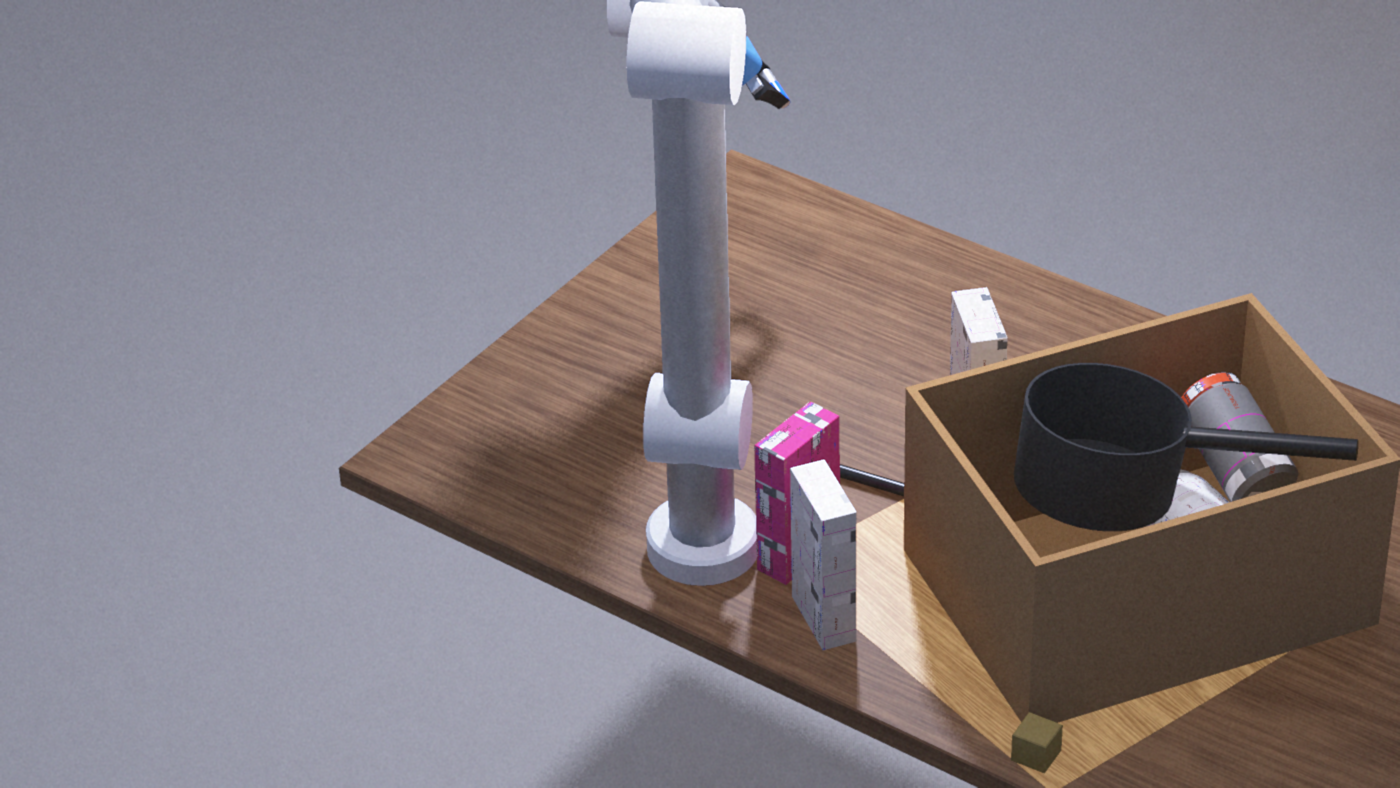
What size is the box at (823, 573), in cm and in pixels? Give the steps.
Physical size ≈ 19.8 cm
Edges: (822, 460), (825, 649)
Apparent size = √((825 - 822)² + (649 - 460)²) = 189 px
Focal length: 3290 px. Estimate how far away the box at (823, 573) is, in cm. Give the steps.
Distance = focal length · physical size / apparent size = 3290 · 19.8 / 189 = 344.7 cm
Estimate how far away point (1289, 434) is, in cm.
329.0
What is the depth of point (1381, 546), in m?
3.313
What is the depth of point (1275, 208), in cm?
537.9
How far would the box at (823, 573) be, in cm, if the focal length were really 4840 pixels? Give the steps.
Distance = focal length · physical size / apparent size = 4840 · 19.8 / 189 = 507.0 cm
